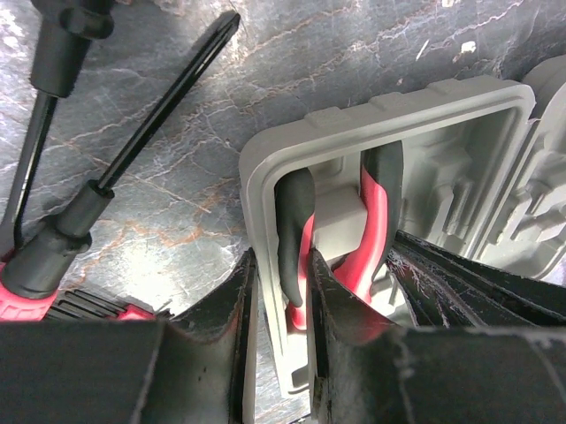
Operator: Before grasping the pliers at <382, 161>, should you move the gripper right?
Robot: yes
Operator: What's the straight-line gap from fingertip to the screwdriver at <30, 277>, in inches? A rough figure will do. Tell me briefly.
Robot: The distance separating the screwdriver at <30, 277> from the fingertips is 4 in.
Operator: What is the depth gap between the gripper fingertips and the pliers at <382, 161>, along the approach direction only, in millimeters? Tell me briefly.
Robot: The approach-axis offset between the TCP and the pliers at <382, 161> is 17 mm.
